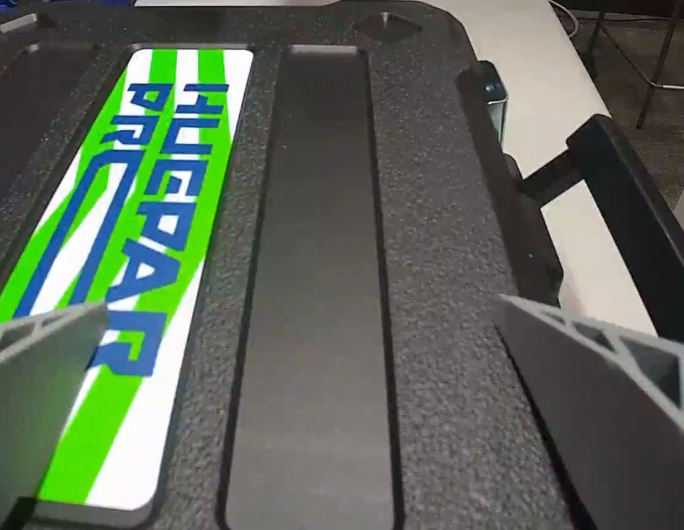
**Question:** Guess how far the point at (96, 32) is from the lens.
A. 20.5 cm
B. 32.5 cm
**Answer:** A.

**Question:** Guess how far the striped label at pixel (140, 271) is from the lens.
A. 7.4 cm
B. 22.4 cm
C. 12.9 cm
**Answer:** C.

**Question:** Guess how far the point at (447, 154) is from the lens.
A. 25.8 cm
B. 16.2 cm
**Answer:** B.

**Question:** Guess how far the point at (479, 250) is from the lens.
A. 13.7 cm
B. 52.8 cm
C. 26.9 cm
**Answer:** A.

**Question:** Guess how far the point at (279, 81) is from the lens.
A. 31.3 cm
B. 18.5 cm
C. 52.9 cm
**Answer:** B.

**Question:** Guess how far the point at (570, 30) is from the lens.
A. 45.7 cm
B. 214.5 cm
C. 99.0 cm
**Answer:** B.

